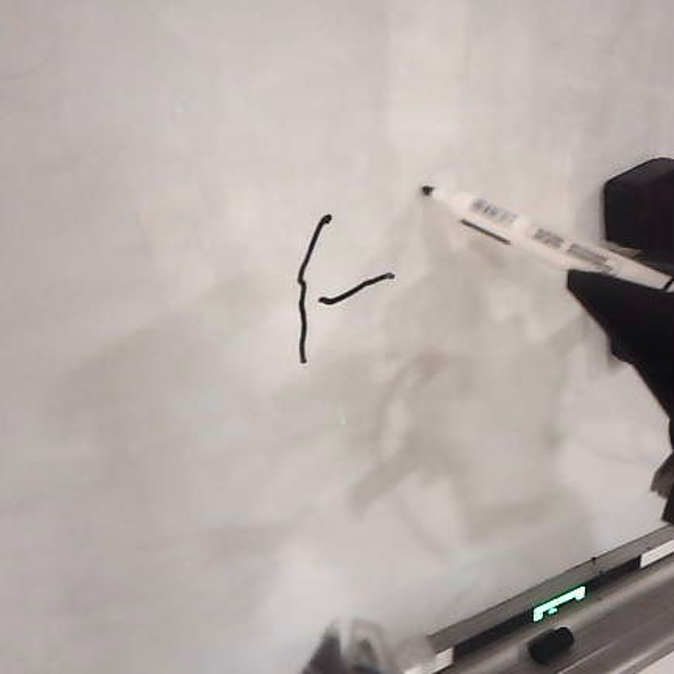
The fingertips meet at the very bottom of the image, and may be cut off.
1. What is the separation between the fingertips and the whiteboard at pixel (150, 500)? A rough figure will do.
255 mm.
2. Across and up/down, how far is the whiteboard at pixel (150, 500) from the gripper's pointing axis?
112 mm to the left, then 127 mm down.
